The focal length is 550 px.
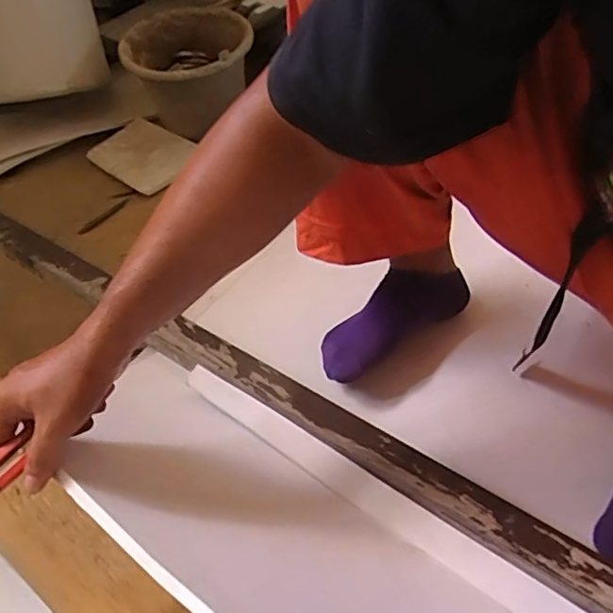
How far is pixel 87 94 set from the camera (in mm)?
1167

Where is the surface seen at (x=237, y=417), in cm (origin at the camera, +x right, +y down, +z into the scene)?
(-8.1, 12.9, 63.5)

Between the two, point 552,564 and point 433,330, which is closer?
point 552,564

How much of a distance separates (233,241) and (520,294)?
46.3cm

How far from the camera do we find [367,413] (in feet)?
2.163

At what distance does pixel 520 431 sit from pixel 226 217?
427 mm

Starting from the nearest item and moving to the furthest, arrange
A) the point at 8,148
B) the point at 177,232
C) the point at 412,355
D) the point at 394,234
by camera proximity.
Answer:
the point at 177,232 → the point at 394,234 → the point at 412,355 → the point at 8,148

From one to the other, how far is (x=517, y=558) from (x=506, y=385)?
0.700 feet

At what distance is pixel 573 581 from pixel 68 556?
485 millimetres

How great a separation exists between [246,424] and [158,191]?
2.040ft

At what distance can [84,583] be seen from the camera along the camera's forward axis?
1.756 ft

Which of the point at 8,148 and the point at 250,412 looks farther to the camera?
the point at 8,148

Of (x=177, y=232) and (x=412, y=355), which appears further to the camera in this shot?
(x=412, y=355)

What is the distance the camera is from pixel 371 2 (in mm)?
285

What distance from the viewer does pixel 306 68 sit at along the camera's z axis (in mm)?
340

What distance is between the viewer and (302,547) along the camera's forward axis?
0.511m

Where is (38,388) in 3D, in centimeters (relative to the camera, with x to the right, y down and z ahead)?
(-21.2, 6.5, 43.3)

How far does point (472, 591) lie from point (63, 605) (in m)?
0.383

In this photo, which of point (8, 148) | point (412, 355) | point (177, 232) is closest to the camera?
point (177, 232)

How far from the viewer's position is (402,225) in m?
0.625

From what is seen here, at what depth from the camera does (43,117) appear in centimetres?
115.6

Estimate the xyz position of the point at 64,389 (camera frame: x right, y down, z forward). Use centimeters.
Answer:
(-19.0, 6.5, 42.9)

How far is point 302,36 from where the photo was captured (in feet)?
1.125
